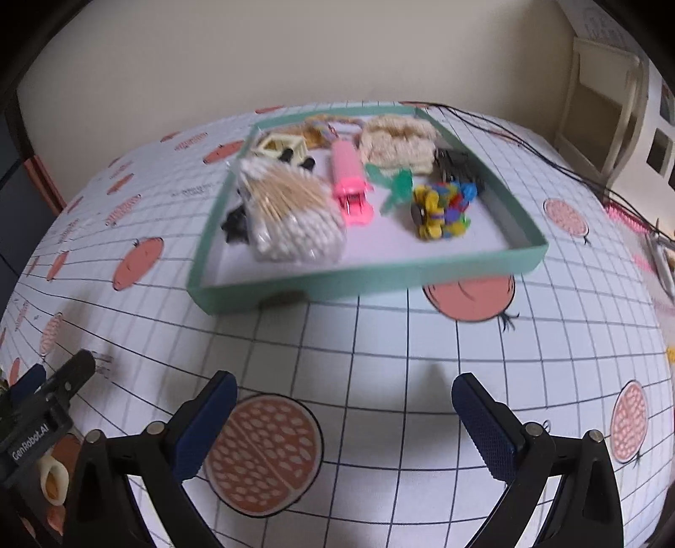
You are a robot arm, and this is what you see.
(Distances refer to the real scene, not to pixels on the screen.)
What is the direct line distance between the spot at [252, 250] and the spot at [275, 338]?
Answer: 7.6 cm
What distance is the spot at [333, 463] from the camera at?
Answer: 10.5 cm
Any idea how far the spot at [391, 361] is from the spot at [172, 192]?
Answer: 32.8 cm
